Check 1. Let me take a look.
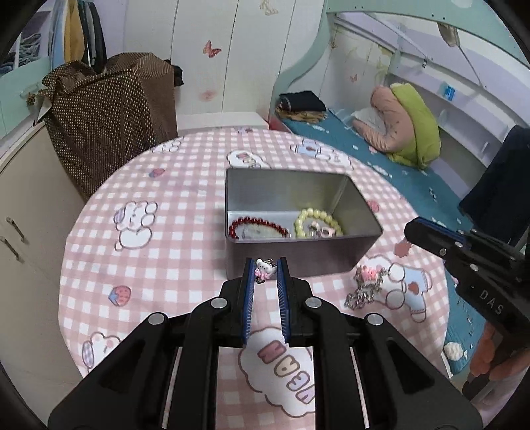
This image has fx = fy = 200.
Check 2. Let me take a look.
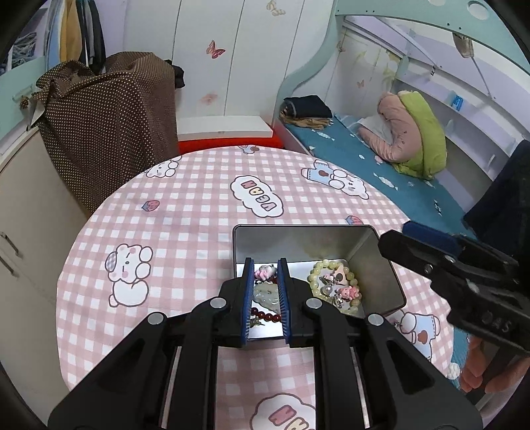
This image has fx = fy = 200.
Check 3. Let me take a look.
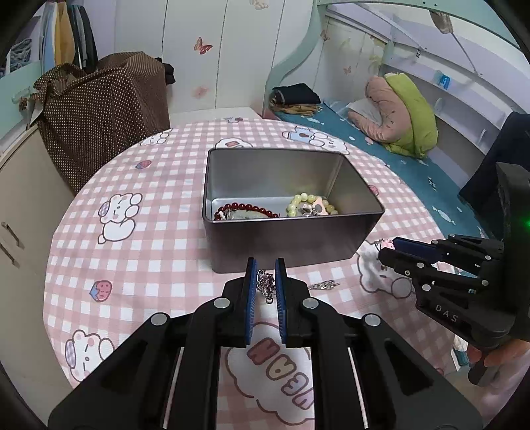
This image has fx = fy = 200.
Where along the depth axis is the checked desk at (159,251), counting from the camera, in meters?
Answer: Along the camera's viewing axis, the checked desk at (159,251) is 0.173 metres out.
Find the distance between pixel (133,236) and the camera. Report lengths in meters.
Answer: Pixel (133,236) has a depth from the camera of 0.178 metres.
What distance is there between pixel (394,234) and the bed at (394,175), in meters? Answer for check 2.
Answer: A string stretched from pixel (394,234) to the bed at (394,175) would measure 1.238 metres.
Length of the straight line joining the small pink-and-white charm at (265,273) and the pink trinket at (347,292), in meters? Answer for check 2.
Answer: The actual distance between the small pink-and-white charm at (265,273) and the pink trinket at (347,292) is close to 0.095 metres.
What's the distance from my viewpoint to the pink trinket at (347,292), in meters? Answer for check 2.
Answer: From the lens, the pink trinket at (347,292) is about 0.200 metres away.
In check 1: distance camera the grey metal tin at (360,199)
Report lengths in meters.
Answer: From the lens, the grey metal tin at (360,199) is about 0.204 metres away.
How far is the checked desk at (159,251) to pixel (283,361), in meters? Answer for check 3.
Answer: A string stretched from the checked desk at (159,251) to pixel (283,361) would measure 0.146 metres.
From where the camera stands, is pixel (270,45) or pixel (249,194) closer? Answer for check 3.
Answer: Of pixel (270,45) and pixel (249,194), the shallower in depth is pixel (249,194).
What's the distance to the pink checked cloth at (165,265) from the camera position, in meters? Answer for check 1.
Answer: Along the camera's viewing axis, the pink checked cloth at (165,265) is 0.185 metres out.
